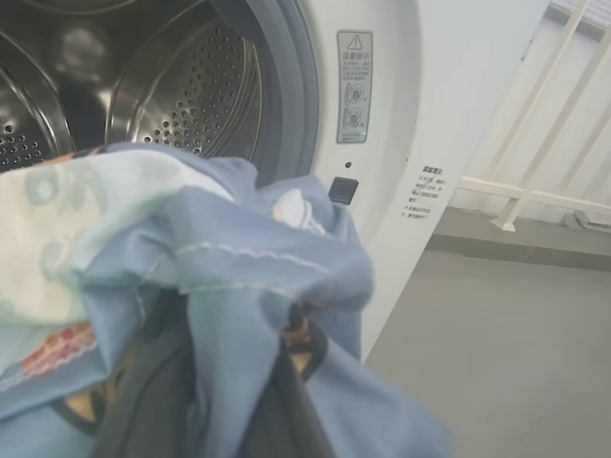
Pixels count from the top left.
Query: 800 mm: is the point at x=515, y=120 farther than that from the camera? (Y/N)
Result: Y
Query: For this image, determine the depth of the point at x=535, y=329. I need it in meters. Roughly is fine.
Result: 1.25 m
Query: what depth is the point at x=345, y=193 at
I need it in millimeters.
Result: 373 mm
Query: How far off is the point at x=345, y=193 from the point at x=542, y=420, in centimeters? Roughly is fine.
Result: 81 cm
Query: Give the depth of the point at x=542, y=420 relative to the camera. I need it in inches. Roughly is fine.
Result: 38 in
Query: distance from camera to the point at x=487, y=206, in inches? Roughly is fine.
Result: 65 in
